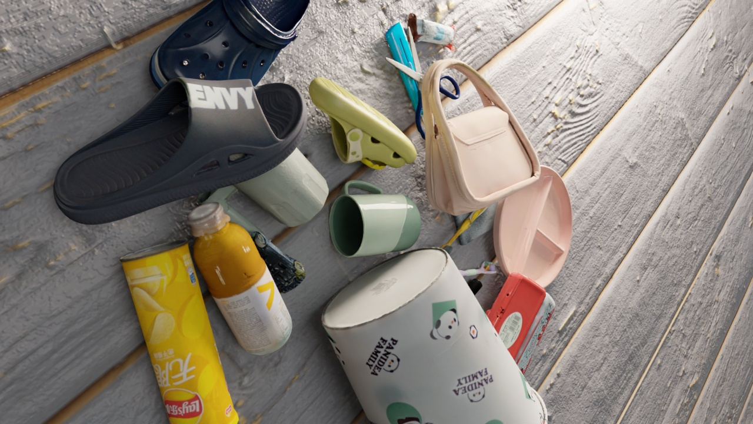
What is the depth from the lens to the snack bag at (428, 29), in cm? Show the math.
Edges: (407, 25), (452, 40)
Actual size parallel to the image plane: about 7.6 cm
Apparent size = sqrt((452 - 407)^2 + (40 - 25)^2) = 47 px
Focal length: about 540 px
Distance from the camera = focal length * actual size / apparent size = 540 * 7.6 / 47 = 87.3 cm
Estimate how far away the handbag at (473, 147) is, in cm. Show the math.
Edges: (458, 60), (458, 215)
Actual size parallel to the image plane: about 24.0 cm
Apparent size = 215 - 60 = 155 px
Distance from the camera = focal length * actual size / apparent size = 540 * 24.0 / 155 = 83.6 cm
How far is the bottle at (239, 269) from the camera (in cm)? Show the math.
Edges: (201, 205), (274, 351)
Actual size parallel to the image plane: about 18.4 cm
Apparent size = sqrt((274 - 201)^2 + (351 - 205)^2) = 163 px
Distance from the camera = focal length * actual size / apparent size = 540 * 18.4 / 163 = 61.0 cm
